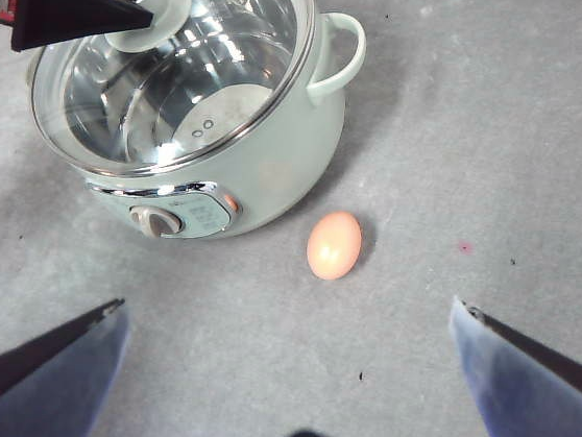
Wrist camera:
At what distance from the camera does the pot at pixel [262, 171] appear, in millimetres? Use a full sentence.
From the viewpoint of this photo, the pot at pixel [262, 171] is 355 mm away.
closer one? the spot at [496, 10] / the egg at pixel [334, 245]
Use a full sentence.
Between the spot at [496, 10] and the egg at pixel [334, 245], the lens is nearest to the egg at pixel [334, 245].
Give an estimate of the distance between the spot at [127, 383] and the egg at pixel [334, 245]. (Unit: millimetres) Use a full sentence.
The distance separating the spot at [127, 383] and the egg at pixel [334, 245] is roughly 217 mm.
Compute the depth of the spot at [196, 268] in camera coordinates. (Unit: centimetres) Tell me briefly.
The spot at [196, 268] is at a depth of 44 cm.
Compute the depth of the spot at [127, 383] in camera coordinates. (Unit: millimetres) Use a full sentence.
From where the picture was taken, the spot at [127, 383] is about 412 mm away.
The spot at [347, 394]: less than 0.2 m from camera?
no
